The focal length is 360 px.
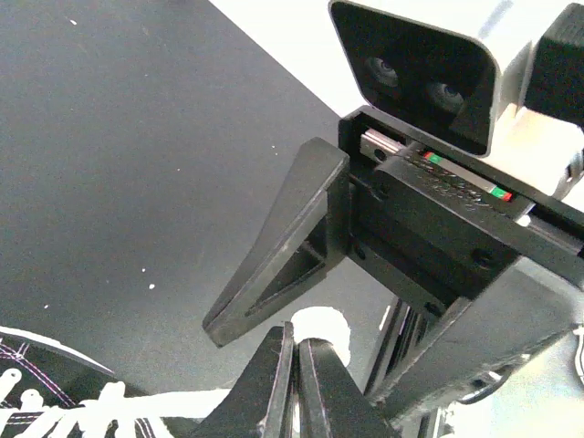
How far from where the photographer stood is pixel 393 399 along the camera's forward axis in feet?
0.303

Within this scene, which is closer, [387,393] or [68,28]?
[387,393]

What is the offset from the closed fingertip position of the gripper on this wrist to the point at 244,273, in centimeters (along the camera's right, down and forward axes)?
(-1.7, -1.6, 2.4)

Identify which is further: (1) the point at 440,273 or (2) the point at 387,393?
(1) the point at 440,273

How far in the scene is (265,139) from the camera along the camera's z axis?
527 millimetres

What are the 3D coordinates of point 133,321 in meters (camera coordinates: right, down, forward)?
(-0.132, 0.082, 0.296)

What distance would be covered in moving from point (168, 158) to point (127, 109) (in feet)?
0.268

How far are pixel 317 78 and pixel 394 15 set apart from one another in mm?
689

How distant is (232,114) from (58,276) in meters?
0.325

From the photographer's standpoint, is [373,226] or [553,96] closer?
[553,96]

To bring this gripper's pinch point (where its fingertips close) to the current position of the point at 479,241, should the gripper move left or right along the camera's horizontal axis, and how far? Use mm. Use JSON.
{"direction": "right", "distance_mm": 53}

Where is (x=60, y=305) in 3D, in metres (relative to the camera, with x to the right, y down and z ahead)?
(-0.180, 0.064, 0.276)

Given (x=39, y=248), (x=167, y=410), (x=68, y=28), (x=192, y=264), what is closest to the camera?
(x=167, y=410)

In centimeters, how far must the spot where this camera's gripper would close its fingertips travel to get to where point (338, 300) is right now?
33.7

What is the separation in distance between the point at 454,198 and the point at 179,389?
267 millimetres

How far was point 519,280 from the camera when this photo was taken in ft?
0.287

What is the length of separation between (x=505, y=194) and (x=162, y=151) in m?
0.382

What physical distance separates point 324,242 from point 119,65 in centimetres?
44.8

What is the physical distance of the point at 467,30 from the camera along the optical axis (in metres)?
0.066

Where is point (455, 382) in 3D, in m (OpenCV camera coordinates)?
(0.041, 0.040, 0.090)

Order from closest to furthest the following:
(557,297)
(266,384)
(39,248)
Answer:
(266,384) < (557,297) < (39,248)

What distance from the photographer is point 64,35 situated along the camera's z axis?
439 millimetres

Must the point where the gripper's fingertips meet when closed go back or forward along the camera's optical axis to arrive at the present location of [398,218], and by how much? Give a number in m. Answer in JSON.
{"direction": "forward", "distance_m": 0.030}

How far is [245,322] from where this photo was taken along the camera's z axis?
0.127 m

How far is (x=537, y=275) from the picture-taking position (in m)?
0.087

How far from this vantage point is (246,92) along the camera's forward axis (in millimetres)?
572

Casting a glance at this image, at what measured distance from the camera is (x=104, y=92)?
0.419 m
